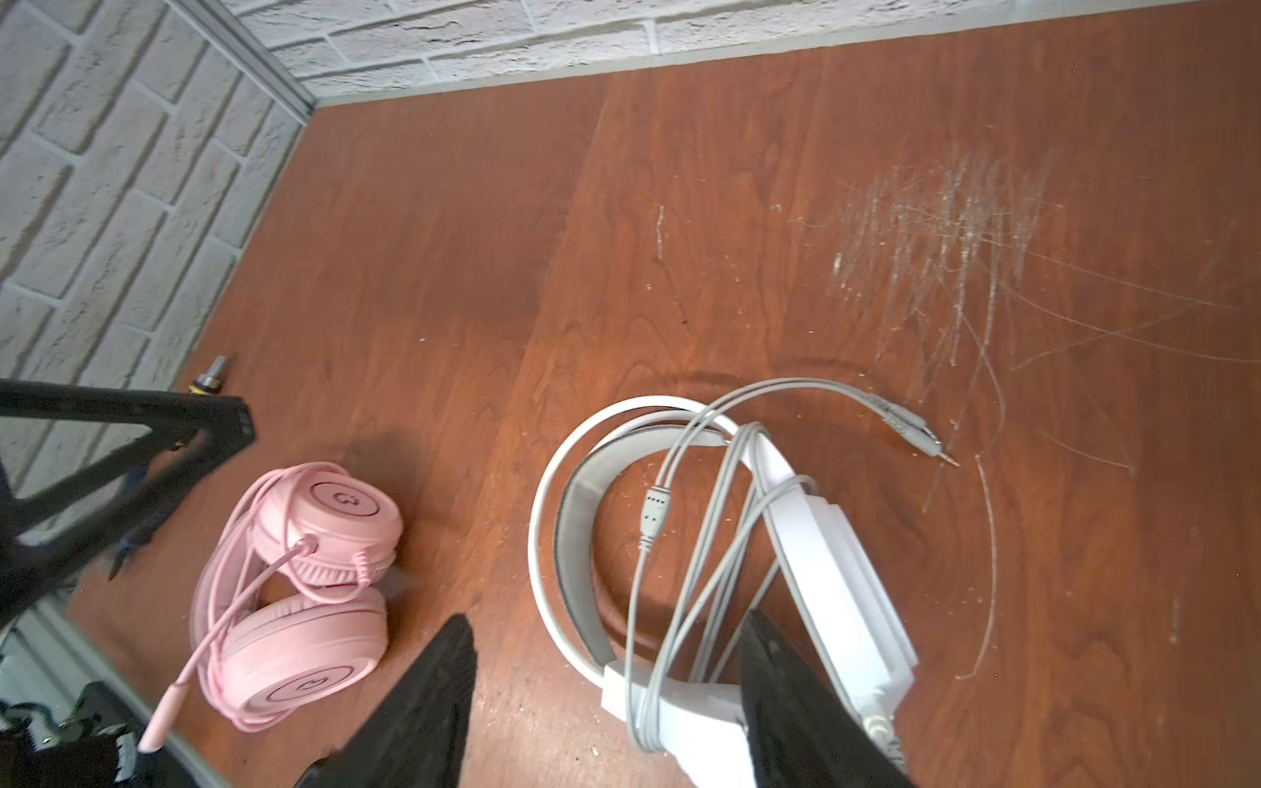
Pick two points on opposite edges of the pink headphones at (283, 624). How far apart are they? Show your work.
Physical span ≈ 14.7 cm
Opposite edges: (195, 592), (379, 659)
Apparent span = √((379 - 195)² + (659 - 592)²) = 196 px
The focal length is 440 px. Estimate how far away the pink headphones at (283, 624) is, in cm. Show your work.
Depth = focal length · physical span / apparent span = 440 · 14.7 / 196 = 33.0 cm
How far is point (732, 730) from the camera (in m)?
0.186
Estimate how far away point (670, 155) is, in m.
0.413
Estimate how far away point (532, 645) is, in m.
0.320
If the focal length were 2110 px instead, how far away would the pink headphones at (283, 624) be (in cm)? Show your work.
Depth = focal length · physical span / apparent span = 2110 · 14.7 / 196 = 158.2 cm
